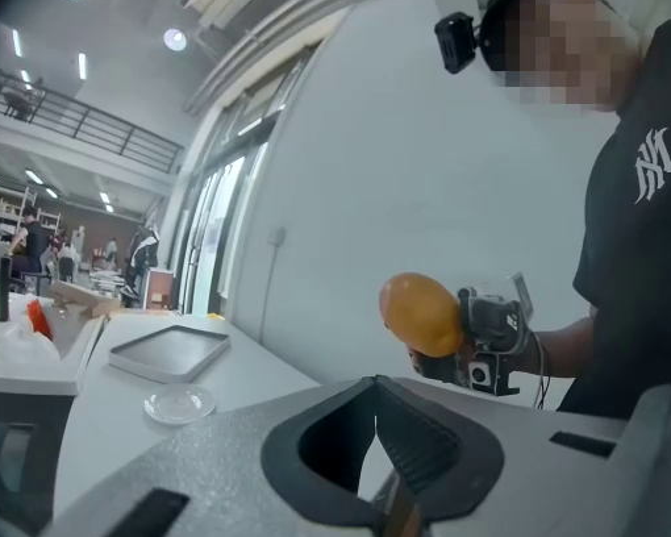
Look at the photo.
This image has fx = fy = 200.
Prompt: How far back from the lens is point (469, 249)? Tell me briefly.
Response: It's about 52.1 centimeters away.

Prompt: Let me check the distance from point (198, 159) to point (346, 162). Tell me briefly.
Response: Around 445.0 centimeters, point to point.

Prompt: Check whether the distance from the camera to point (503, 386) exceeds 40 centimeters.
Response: no

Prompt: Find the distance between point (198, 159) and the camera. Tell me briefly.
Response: I'd say 361.5 centimeters.

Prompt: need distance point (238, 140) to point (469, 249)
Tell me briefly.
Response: Looks like 293.9 centimeters.

